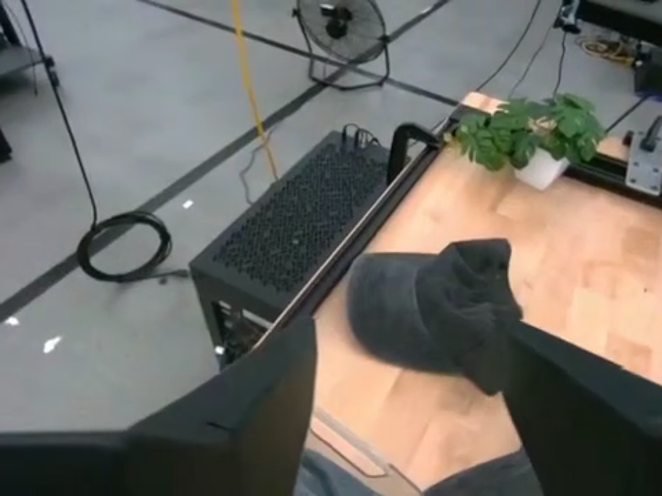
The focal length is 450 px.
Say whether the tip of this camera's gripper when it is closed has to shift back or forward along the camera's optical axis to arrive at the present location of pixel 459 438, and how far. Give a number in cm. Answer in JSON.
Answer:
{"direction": "forward", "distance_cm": 29.9}

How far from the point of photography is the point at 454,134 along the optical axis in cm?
72.3

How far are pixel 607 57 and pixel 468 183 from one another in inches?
135.25

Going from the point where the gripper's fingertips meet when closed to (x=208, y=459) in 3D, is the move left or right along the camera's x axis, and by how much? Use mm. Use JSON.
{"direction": "left", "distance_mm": 31}

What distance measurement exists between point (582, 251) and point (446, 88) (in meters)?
2.47

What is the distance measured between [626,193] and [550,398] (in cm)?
73.4

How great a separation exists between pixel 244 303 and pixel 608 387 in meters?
0.87

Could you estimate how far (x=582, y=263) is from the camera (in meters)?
0.57

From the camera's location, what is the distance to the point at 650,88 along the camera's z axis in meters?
2.81

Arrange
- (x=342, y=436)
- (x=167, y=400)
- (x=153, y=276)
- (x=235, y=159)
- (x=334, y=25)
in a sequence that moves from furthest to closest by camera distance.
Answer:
(x=334, y=25)
(x=235, y=159)
(x=153, y=276)
(x=167, y=400)
(x=342, y=436)

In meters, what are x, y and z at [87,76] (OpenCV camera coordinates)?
(-1.439, -1.019, 2.734)

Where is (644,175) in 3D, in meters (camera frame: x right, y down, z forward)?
(0.498, -0.115, 0.674)

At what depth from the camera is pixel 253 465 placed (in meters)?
0.07

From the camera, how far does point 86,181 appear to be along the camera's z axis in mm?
1992

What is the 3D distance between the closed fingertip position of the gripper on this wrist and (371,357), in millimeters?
369

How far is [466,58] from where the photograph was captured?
314.9 centimetres

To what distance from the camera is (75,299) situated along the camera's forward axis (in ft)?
5.14

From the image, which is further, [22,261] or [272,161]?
[272,161]

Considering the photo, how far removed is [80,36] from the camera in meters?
3.11

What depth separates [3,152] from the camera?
2.12 m

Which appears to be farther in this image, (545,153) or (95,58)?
(95,58)

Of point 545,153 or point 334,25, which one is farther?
point 334,25

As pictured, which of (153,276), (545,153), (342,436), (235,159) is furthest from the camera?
(235,159)

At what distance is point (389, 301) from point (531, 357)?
1.288 ft

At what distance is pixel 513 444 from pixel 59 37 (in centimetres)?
369.6

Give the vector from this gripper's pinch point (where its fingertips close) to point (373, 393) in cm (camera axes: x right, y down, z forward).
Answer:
(2.5, 12.3, 32.9)

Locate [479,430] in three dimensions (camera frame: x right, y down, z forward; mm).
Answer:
(141, 174, 413)
